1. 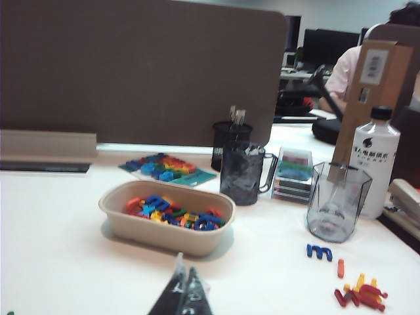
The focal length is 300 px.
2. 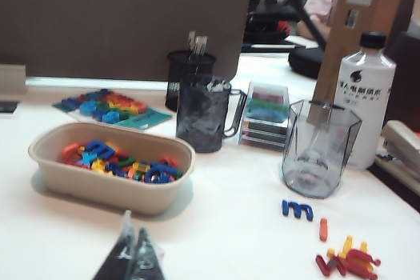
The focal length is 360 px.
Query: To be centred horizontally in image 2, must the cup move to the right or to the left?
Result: left
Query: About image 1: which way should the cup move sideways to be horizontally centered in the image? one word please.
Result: left
